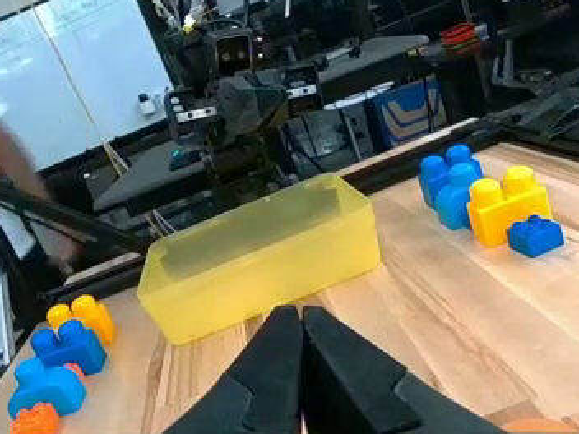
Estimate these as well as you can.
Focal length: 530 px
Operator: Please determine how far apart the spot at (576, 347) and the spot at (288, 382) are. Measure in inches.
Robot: 13.5
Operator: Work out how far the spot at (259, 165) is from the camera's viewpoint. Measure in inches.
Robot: 28.8
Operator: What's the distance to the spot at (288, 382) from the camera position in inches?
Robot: 2.8
